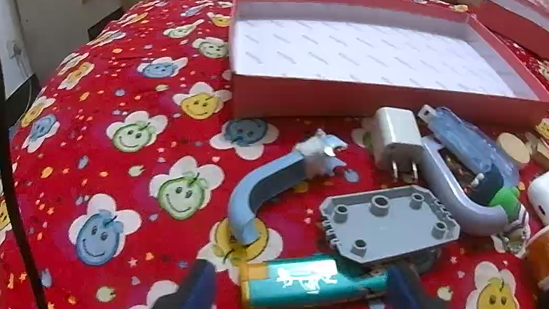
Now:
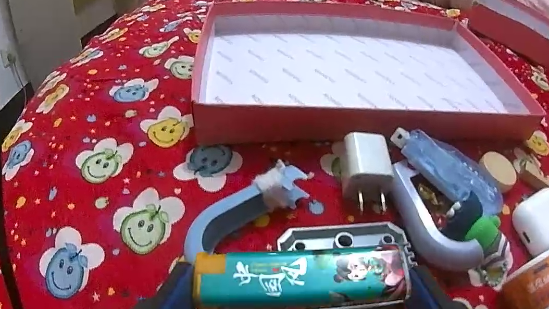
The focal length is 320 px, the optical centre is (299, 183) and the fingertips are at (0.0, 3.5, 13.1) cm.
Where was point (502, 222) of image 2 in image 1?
[520, 194]
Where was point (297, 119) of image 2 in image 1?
[332, 94]
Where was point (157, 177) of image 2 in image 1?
[193, 146]
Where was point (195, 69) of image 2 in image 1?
[231, 45]
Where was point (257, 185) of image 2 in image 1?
[299, 151]
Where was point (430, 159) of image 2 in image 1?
[454, 134]
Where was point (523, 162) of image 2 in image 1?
[534, 144]
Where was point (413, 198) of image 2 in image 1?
[442, 168]
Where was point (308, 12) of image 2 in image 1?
[329, 1]
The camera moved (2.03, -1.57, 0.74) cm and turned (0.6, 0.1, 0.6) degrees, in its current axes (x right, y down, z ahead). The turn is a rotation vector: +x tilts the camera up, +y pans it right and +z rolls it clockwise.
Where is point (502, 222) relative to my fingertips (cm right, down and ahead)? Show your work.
Match in image 1: (520, 194)
Lens distortion: too large to triangulate
Estimated depth ≈ 17.7 cm
Right of the camera ≈ 13.3 cm
Down from the camera ≈ 2.6 cm
From the fingertips = (right, down, depth) - fingertips = (13.3, 2.6, 17.7) - (0.0, 3.5, 13.1) = (13.3, -0.9, 4.6) cm
Would closing now pinch that exact spot? no
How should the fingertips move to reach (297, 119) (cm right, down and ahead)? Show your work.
Match in image 1: (332, 94)
Lens distortion: small
Corrected for the turn = (332, 94) rotated by (-0.6, -0.1, -0.6) degrees = (330, 97)
Shift in x = 330 - 297 = 33 px
Pixels from centre = 330 - 299 = 31 px
Depth = (focal length × move right - pixels from centre × move ahead) / shift = (320 × 2.03 - 31 × 0.74) / 33 = (649.6 - 22.94) / 33 = 626.66 / 33 = 19.0 cm
Right of the camera = (x - centre x) × depth / focal length = (297 - 299) × 19.0 / 320 = -0.1 cm
Down from the camera = (y - centre y) × depth / focal length = (119 - 183) × 19.0 / 320 = -3.8 cm
From the fingertips = (right, down, depth) - fingertips = (-0.1, -3.8, 19.0) - (0.0, 3.5, 13.1) = (-0.1, -7.3, 5.9) cm
Would closing now pinch that exact spot? no
